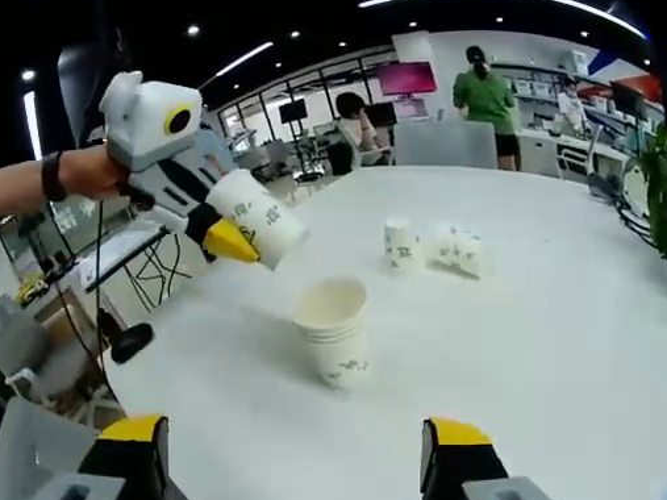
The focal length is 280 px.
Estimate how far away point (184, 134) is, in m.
0.20
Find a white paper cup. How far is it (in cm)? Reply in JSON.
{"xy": [237, 196], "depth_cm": 22.2}
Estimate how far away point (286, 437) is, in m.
0.24
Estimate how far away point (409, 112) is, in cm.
227.3
